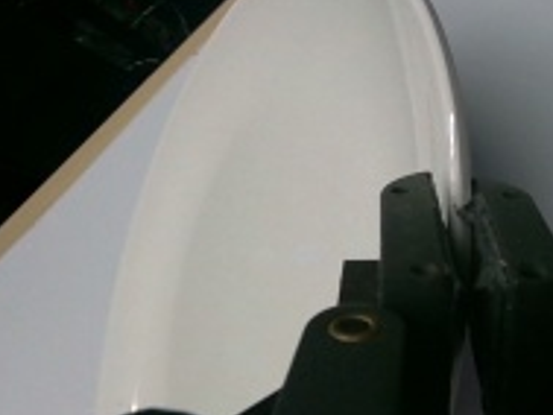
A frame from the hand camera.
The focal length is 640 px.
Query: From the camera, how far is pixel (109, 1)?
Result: ~211.0 cm
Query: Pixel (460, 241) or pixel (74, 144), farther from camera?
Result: pixel (74, 144)
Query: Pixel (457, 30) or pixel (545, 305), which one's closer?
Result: pixel (545, 305)
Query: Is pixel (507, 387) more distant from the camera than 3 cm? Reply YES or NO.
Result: YES
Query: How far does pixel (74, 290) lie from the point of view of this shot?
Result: ~36.7 cm
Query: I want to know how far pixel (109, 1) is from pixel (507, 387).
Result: ~221.2 cm
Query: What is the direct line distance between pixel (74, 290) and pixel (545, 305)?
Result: ~32.8 cm
